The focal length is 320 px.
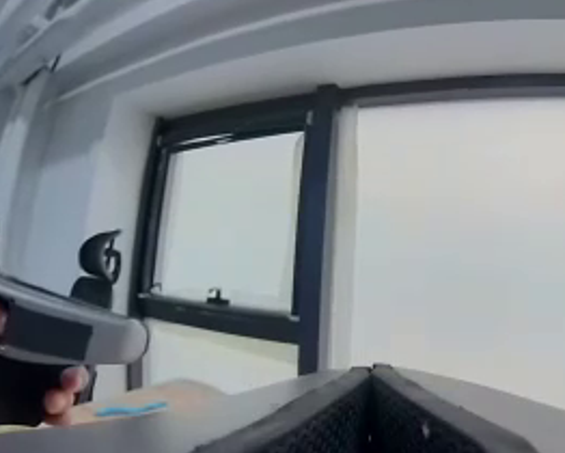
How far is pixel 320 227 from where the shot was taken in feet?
3.60

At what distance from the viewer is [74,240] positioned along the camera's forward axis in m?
1.41

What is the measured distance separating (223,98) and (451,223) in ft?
3.54

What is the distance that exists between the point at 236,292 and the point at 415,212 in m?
0.77

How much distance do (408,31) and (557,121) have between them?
24.23 inches

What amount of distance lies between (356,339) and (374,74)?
0.95 meters

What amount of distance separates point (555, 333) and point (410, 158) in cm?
77.2

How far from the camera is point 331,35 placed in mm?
913

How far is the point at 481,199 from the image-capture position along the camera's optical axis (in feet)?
3.05

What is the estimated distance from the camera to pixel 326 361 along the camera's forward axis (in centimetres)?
108.1

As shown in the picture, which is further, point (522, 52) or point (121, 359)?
point (522, 52)

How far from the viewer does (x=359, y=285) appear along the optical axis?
1.12m

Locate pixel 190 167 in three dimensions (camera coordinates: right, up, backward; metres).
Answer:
(-0.436, 0.274, -1.544)

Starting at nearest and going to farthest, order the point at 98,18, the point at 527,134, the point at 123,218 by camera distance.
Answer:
the point at 527,134 → the point at 98,18 → the point at 123,218

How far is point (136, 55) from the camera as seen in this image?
4.724ft

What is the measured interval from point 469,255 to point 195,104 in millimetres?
1322

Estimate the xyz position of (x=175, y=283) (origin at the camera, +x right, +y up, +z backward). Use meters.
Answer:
(-0.492, -0.260, -1.510)

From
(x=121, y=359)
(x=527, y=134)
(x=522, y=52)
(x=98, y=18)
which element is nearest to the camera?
(x=121, y=359)

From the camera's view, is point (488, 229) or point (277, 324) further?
point (277, 324)

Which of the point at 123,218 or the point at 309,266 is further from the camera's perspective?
the point at 123,218

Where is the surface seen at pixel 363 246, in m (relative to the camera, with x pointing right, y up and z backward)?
(0.284, -0.075, -1.127)

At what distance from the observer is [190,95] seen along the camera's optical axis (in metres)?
1.40

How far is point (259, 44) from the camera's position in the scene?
1051 millimetres
